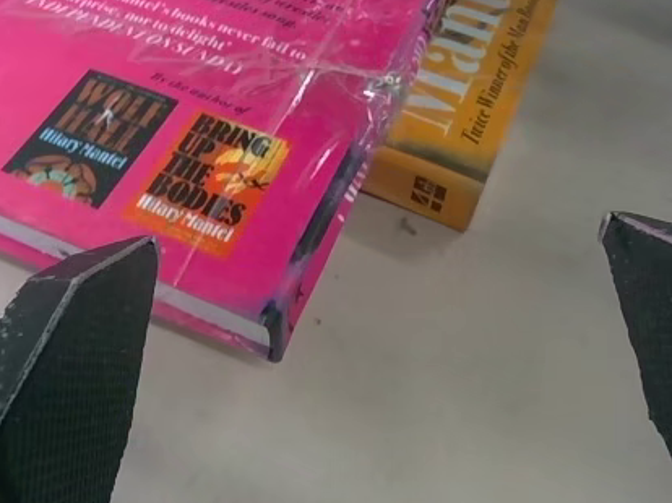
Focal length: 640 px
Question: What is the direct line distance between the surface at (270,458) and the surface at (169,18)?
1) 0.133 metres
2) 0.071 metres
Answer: 1) 0.133 metres

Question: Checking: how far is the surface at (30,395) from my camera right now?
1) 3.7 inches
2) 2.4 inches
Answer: 2) 2.4 inches

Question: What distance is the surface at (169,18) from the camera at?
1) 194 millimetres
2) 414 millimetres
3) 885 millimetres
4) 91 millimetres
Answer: 1) 194 millimetres

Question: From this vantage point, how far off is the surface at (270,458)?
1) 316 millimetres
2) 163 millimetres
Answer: 2) 163 millimetres

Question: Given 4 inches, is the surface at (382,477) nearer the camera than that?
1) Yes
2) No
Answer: 2) No

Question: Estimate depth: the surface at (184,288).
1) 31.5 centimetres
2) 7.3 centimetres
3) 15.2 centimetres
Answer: 3) 15.2 centimetres

